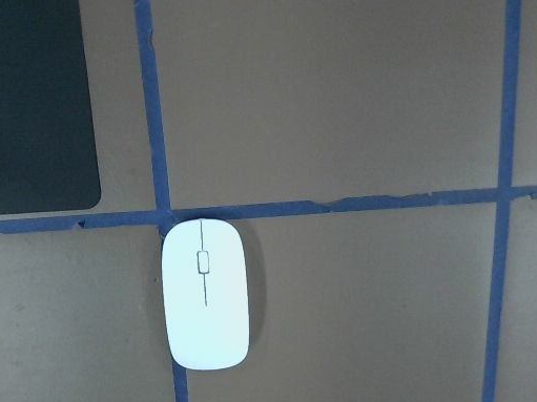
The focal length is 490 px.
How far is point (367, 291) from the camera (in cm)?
36.1
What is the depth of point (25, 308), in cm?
35.7
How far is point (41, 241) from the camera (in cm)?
34.4
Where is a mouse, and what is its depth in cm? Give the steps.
Location: (204, 277)
Edges: (200, 218), (210, 369)
Span in the image = √((210 − 200)² + (369 − 218)²) = 151 px
Actual span ≈ 11.5 cm
Distance from the camera = focal length × actual span / span in the image = 490 × 11.5 / 151 = 37.3 cm
